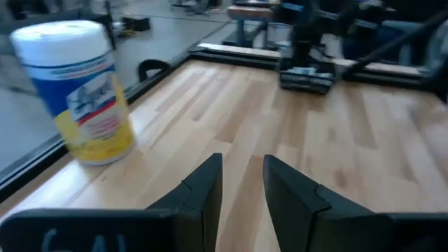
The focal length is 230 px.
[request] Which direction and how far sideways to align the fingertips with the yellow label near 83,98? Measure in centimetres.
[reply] 21.5 centimetres left.
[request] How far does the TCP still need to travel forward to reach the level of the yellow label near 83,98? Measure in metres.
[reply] 0.221 metres.
